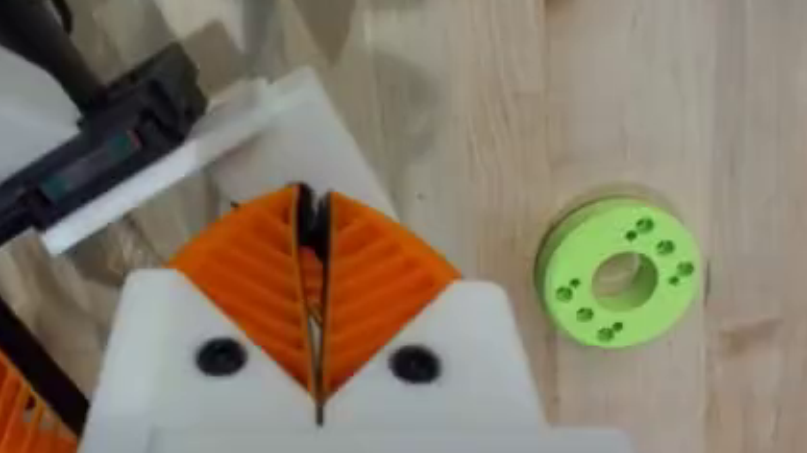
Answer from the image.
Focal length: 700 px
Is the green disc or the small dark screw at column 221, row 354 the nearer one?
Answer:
The closer one is the small dark screw.
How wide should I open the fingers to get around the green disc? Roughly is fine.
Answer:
About 9 centimeters, judging by the image.
